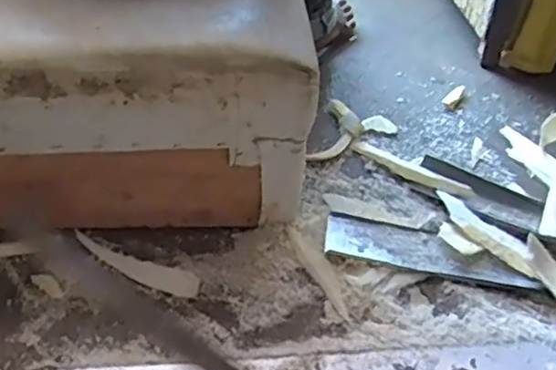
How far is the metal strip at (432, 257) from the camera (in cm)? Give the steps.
Edges: (324, 239), (539, 283)
Physical size ≈ 30.1 cm
Apparent size = √((539 - 324)² + (283 - 239)²) = 219 px
Focal length ≈ 600 px
Distance from the camera = focal length × physical size / apparent size = 600 × 30.1 / 219 = 82.5 cm
